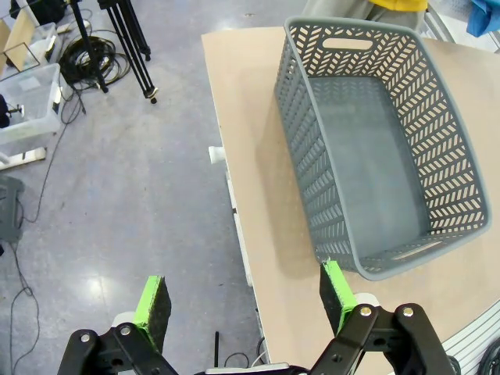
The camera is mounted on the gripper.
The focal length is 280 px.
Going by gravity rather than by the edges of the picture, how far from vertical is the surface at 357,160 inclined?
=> 89 deg.
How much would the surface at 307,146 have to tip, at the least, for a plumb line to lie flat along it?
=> 3 deg.
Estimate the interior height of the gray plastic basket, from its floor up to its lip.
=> 120 millimetres.
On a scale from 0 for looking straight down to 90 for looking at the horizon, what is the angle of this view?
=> 16 deg.
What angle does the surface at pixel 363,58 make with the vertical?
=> 4 deg.
